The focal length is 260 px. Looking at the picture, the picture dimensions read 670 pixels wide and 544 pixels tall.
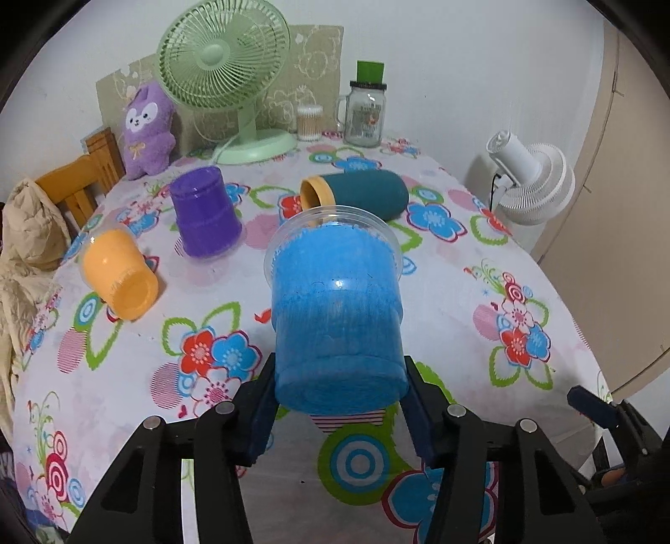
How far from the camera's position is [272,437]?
5.62 inches

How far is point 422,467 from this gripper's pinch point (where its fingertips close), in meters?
0.096

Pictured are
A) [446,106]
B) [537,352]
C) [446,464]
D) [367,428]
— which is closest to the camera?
[446,464]

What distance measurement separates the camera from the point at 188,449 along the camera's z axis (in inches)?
2.48

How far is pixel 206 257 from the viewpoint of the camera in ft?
0.761

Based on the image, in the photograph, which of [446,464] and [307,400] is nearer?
[446,464]

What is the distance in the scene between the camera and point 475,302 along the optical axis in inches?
8.62

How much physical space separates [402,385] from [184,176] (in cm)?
25.3

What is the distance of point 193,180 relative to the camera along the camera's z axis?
194 millimetres

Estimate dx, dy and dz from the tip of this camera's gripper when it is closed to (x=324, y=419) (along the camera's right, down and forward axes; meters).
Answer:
(-0.008, 0.048, 0.023)

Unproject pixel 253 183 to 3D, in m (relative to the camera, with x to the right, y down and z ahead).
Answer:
(-0.126, -0.163, 0.348)

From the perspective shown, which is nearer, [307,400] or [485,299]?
[307,400]

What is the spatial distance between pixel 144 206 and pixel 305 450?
1.398 feet

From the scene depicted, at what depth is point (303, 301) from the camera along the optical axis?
9.6cm

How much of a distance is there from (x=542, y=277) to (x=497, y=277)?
3.35 inches

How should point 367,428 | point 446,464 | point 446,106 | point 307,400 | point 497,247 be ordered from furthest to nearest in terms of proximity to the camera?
point 446,106 > point 497,247 > point 367,428 > point 307,400 > point 446,464

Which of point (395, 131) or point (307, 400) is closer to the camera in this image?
point (307, 400)

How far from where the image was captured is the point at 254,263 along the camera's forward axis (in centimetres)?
24.0

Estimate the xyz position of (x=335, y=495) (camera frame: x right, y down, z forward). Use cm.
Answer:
(-0.1, 12.3, 12.0)

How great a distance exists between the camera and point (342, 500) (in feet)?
0.386

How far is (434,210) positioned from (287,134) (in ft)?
1.126

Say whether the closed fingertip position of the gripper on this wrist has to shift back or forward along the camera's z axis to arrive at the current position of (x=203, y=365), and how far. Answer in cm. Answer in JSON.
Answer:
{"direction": "forward", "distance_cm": 4.1}

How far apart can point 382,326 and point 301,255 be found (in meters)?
0.045

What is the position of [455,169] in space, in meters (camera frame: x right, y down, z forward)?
(0.377, -0.389, 0.687)

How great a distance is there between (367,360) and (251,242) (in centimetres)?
21.6

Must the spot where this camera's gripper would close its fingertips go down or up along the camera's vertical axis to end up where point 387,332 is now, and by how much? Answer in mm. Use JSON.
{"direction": "up", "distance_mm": 20}

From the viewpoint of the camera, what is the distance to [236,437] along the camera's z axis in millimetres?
67
